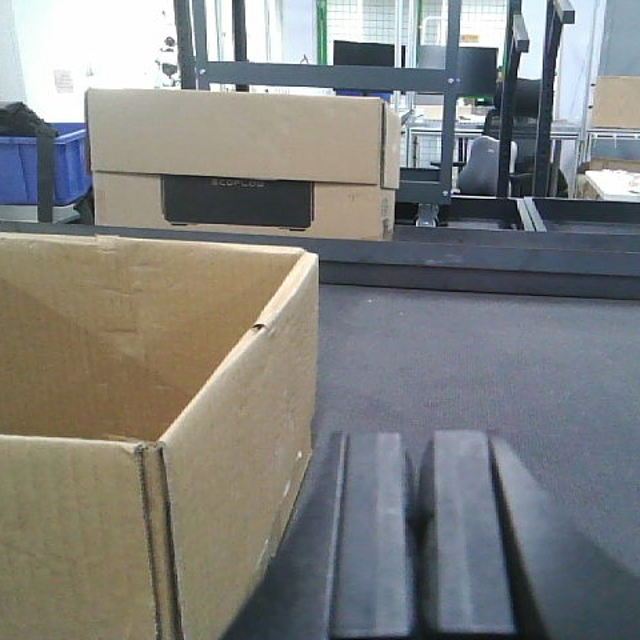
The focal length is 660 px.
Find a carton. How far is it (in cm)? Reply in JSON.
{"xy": [244, 163], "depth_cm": 102.6}
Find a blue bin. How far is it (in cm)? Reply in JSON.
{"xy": [11, 167], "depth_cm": 170.5}
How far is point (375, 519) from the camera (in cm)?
8.4
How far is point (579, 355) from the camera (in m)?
0.84
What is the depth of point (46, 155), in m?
1.63
